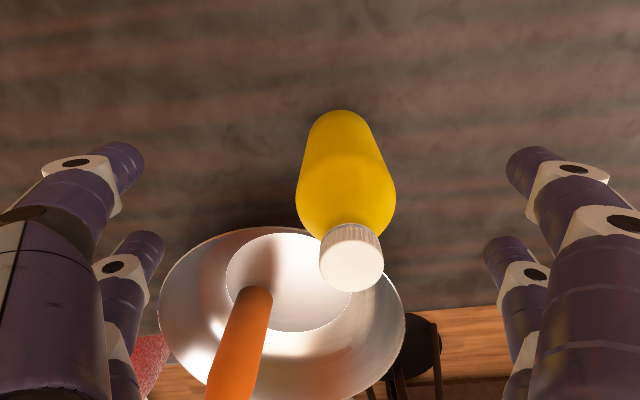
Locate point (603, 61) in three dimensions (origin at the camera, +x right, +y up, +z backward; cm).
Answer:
(29.5, 14.4, -34.1)

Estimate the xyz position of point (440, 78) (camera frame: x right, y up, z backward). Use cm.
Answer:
(13.0, 13.1, -35.3)

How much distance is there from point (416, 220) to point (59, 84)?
45.1cm

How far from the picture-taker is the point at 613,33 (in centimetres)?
33.0

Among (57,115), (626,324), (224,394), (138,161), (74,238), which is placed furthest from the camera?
(57,115)

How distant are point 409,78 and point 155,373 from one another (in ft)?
3.48

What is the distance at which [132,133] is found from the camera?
1.278 feet

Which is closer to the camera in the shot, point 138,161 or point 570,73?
point 138,161

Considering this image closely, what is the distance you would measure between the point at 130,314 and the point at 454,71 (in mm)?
359

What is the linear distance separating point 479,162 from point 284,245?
0.875 ft

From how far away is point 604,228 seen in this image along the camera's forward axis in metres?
0.10

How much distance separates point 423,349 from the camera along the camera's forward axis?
1483 mm

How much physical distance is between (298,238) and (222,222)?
0.10 metres

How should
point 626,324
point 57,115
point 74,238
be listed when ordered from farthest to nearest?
point 57,115
point 74,238
point 626,324

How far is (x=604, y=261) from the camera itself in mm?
83

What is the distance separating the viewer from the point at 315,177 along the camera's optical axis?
8.63 inches

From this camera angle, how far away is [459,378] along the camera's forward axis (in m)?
1.60

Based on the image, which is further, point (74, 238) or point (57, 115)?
point (57, 115)

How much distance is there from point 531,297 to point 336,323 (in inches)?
14.90

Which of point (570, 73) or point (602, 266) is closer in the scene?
point (602, 266)

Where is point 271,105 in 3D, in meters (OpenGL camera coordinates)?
(-0.055, 0.107, -0.371)

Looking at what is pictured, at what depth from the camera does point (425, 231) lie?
43.7 cm

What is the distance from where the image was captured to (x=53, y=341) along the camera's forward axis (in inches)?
2.45
